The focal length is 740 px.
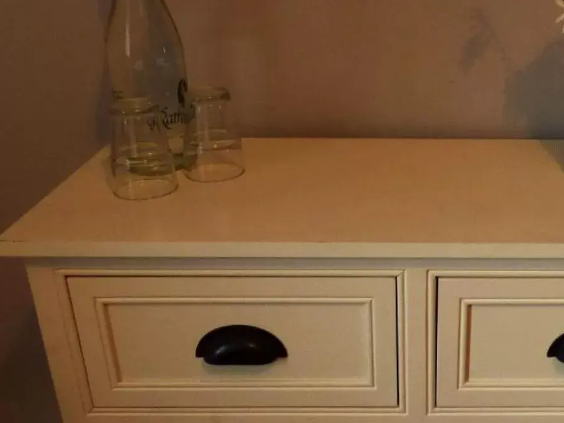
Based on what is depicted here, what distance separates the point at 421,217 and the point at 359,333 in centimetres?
16

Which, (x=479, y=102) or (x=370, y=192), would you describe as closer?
(x=370, y=192)

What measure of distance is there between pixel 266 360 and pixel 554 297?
1.17 feet

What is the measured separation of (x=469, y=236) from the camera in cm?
82

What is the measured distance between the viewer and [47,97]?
1277mm

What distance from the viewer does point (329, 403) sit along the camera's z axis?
3.11 ft

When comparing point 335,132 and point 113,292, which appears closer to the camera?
point 113,292

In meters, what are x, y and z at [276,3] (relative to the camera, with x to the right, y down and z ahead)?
(0.00, -0.32, 1.16)

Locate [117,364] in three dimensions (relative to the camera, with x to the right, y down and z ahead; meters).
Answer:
(-0.20, 0.19, 0.98)

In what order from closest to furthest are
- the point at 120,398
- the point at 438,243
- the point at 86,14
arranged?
1. the point at 438,243
2. the point at 120,398
3. the point at 86,14

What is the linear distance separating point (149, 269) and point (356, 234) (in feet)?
0.80

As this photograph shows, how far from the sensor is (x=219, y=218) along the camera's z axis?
918 millimetres

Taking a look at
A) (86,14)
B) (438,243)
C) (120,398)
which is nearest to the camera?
(438,243)

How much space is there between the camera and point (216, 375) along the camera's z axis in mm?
961

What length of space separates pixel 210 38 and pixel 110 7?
5.7 inches

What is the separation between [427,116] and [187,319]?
20.0 inches

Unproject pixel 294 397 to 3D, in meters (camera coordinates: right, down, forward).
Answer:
(0.02, 0.23, 0.95)

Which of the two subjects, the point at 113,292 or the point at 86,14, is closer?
the point at 113,292

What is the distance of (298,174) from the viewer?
1040mm

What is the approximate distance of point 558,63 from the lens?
1.11 metres

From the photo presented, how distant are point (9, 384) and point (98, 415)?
58 cm

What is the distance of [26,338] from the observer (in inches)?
58.0

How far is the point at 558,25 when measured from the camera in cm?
109
